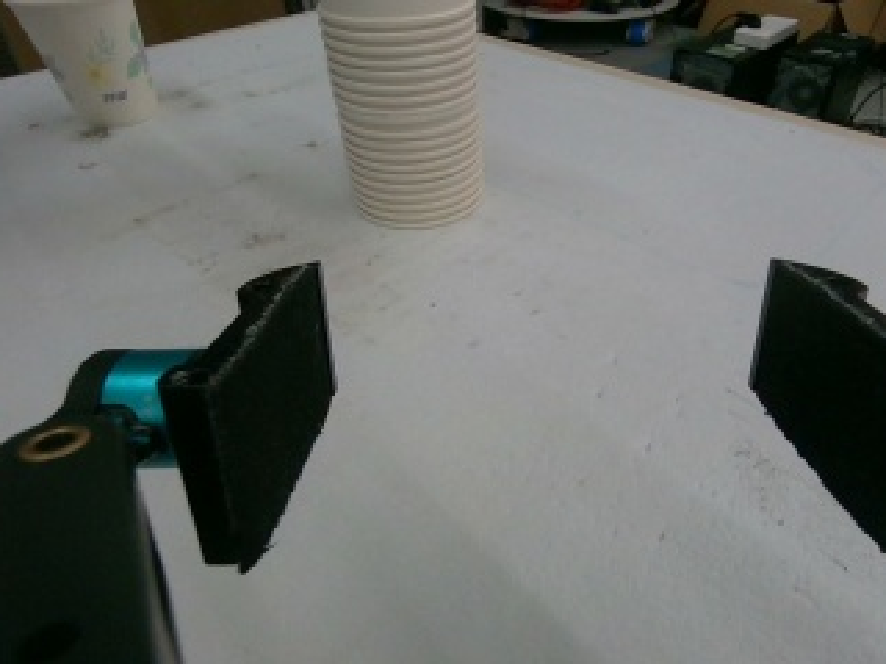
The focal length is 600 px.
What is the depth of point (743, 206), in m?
0.33
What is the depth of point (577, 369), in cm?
23.1
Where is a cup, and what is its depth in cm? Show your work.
Position in the image: (81, 31)
Endpoints: (47, 67), (141, 46)
Span in the image = sqrt((141 - 47)^2 + (67 - 46)^2) = 96 px
True span ≈ 6.0 cm
Depth = focal length * true span / span in the image = 600 * 6.0 / 96 = 37.5 cm
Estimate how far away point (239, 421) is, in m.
0.08
